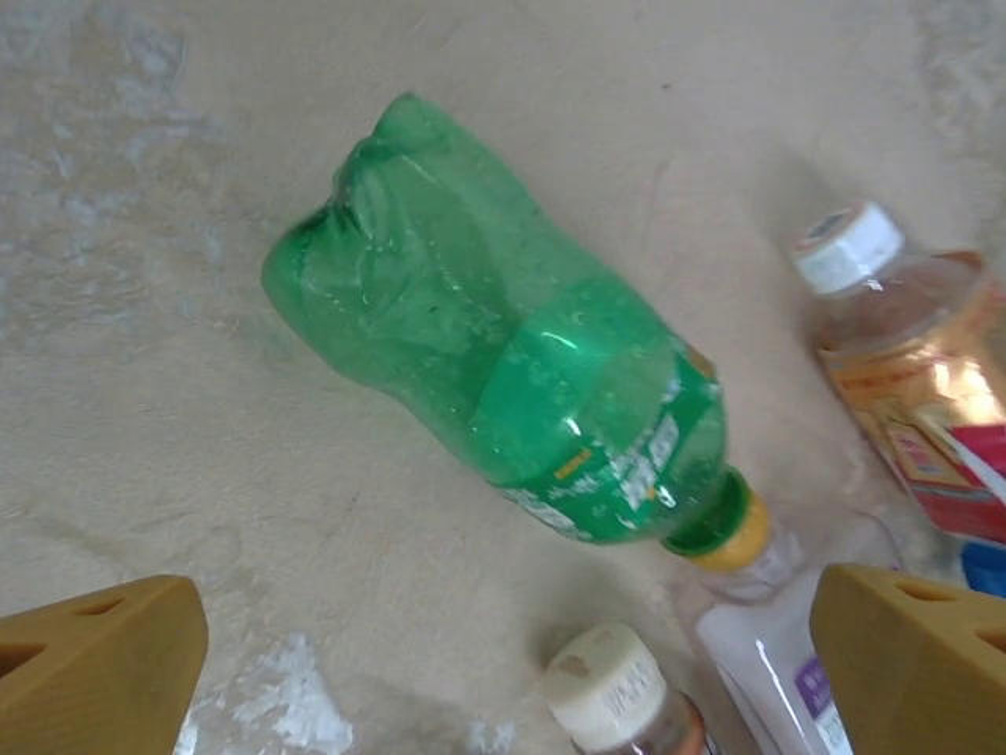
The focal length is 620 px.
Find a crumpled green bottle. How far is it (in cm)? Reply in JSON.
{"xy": [503, 394], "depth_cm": 13.0}
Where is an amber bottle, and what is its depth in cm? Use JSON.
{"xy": [920, 370], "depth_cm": 18.9}
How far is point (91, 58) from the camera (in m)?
0.151
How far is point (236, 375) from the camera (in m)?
0.160
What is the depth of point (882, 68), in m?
0.256
